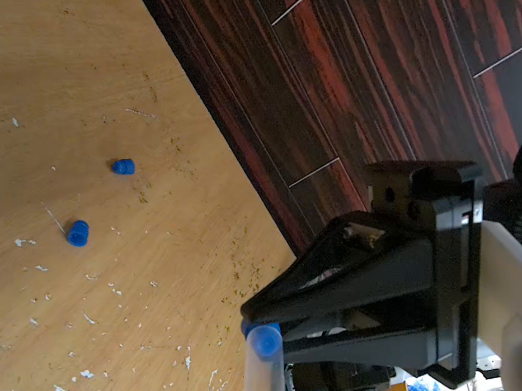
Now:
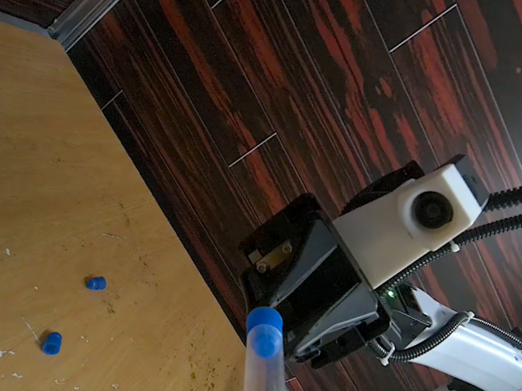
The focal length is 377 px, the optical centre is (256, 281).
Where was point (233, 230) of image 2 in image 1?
[276, 109]
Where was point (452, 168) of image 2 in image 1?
moved
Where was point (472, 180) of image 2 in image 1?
moved
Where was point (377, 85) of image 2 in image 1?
out of view
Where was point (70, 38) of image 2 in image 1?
out of view
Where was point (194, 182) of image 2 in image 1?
[230, 49]
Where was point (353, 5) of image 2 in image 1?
out of view
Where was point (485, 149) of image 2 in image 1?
out of view
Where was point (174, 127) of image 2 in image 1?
out of view
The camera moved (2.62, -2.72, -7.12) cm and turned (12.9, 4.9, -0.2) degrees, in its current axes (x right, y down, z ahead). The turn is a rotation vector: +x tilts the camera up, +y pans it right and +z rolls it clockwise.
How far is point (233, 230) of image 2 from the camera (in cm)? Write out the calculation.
Same point in image 1: (276, 109)
Lens distortion: small, but non-square pixels can throw off triangulation
Estimated depth ~ 77.7 cm
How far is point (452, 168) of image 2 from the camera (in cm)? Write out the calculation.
Same point in image 1: it moved, so can't triangulate
Estimated depth ~ 19.8 cm
